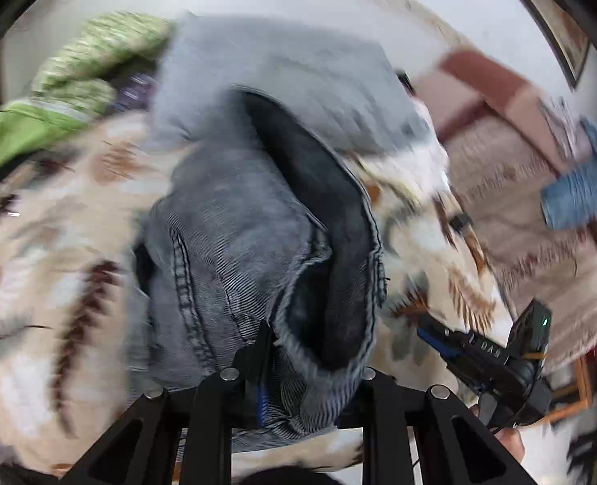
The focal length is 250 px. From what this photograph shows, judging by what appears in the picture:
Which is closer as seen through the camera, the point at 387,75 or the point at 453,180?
the point at 387,75

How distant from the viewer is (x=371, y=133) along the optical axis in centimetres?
50.2

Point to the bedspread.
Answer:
(53, 269)

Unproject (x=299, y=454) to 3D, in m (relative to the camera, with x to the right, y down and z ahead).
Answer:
(0.002, 0.218, 0.188)

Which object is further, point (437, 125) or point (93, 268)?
point (437, 125)

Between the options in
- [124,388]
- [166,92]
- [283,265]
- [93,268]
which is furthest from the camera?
[166,92]

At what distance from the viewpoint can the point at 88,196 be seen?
0.30 metres

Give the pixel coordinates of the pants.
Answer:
(230, 236)

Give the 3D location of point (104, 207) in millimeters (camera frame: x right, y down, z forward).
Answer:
(-304, -63, 299)

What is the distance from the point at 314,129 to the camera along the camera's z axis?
49.2 centimetres

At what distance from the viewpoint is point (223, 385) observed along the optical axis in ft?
0.22

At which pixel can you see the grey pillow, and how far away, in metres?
[279, 87], 0.434 metres

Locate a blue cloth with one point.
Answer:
(582,192)

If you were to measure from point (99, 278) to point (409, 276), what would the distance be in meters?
0.45

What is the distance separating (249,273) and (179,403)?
2.95 inches

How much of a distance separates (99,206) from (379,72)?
2.239 ft

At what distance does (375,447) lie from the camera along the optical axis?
44 millimetres

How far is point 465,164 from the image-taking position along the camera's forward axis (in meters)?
0.61

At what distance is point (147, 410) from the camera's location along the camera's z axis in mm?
51

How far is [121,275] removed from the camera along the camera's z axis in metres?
0.24

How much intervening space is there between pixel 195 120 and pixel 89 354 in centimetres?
43.5
